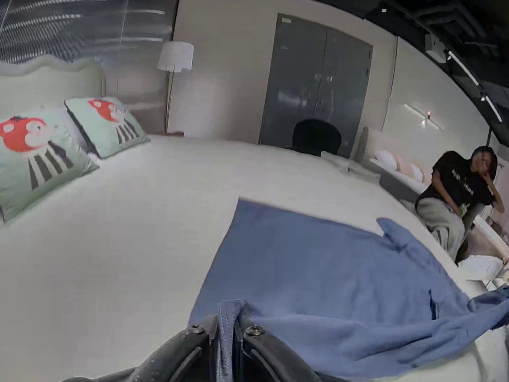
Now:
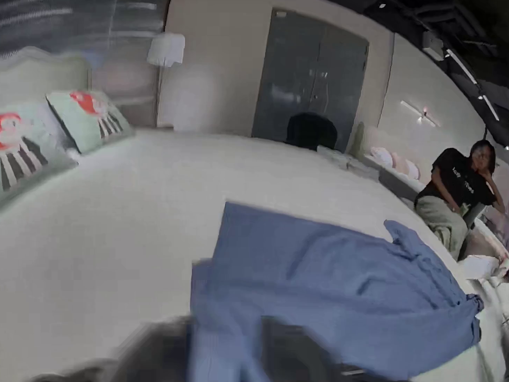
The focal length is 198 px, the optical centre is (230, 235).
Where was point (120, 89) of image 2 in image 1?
[132, 95]
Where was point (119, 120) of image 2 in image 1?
[134, 127]
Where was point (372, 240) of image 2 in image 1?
[363, 234]
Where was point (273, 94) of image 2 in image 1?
[280, 100]
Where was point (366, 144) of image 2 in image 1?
[370, 148]
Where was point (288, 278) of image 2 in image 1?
[288, 261]
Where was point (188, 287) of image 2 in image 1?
[207, 266]
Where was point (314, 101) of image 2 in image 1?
[319, 107]
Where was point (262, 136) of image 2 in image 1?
[269, 142]
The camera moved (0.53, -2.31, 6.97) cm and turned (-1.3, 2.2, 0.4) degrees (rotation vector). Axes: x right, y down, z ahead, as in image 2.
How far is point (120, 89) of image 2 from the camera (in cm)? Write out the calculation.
Match in image 1: (132, 95)
Lens distortion: too large to triangulate
Depth by eye ≈ 140.3 cm
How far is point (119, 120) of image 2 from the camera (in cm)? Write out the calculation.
Match in image 1: (134, 127)
Lens distortion: too large to triangulate
Depth by eye ≈ 82.5 cm
